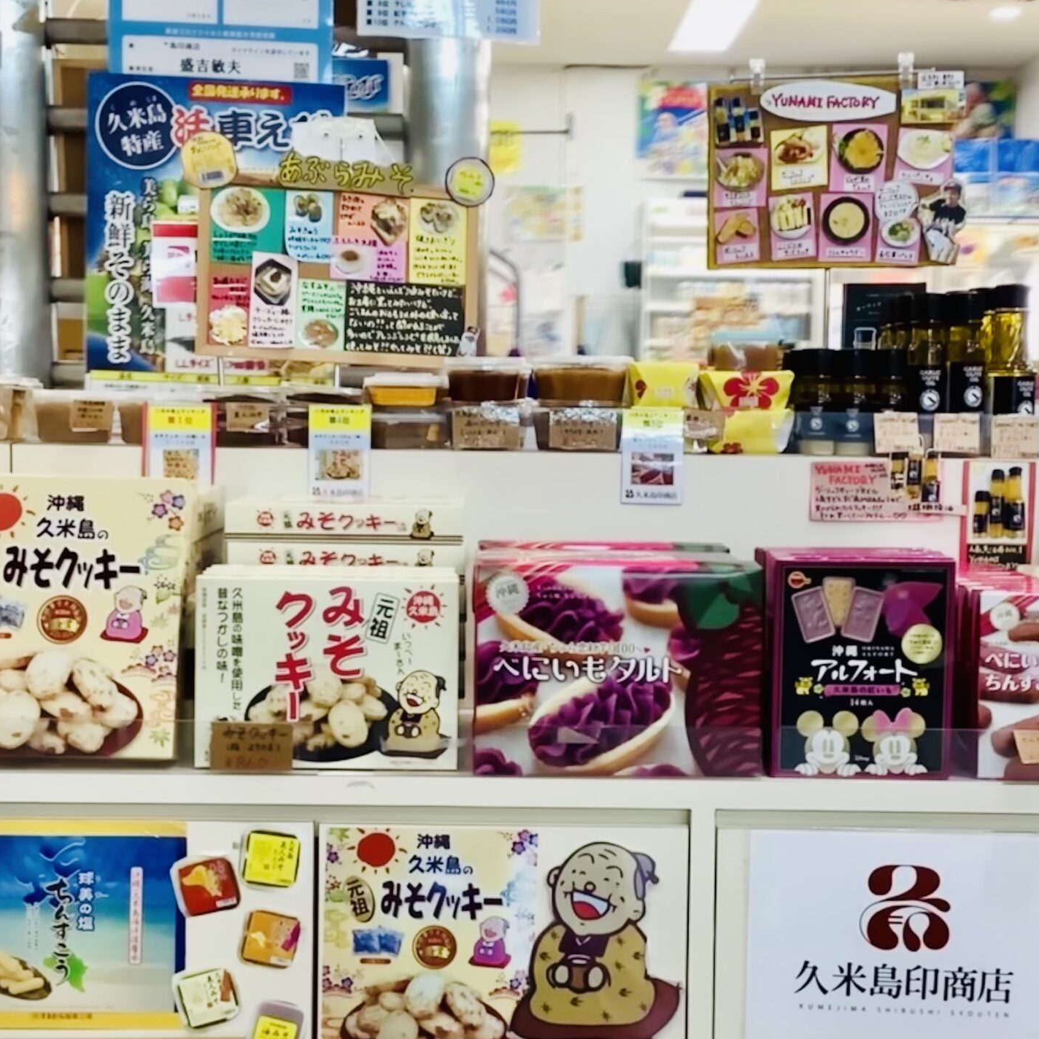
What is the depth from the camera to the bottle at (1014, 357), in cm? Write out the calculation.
Opposite edges: (1008, 284), (1012, 414)
Actual size across the line of sight ≈ 15.9 cm
Size in pixels = √((1012 - 1008)² + (414 - 284)²) = 130 px
Focal length ≈ 1670 px
Distance from the camera = focal length × actual size / size in pixels = 1670 × 15.9 / 130 = 204.3 cm
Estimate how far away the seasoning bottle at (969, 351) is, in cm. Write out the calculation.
Opposite edges: (967, 291), (966, 412)
Actual size across the line of sight ≈ 13.9 cm
Size in pixels = √((967 - 966)² + (412 - 291)²) = 121 px
Distance from the camera = focal length × actual size / size in pixels = 1670 × 13.9 / 121 = 191.8 cm
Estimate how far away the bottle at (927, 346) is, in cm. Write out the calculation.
Opposite edges: (927, 293), (927, 414)
Actual size across the line of sight ≈ 14.0 cm
Size in pixels = 414 - 293 = 121 px
Distance from the camera = focal length × actual size / size in pixels = 1670 × 14.0 / 121 = 193.2 cm
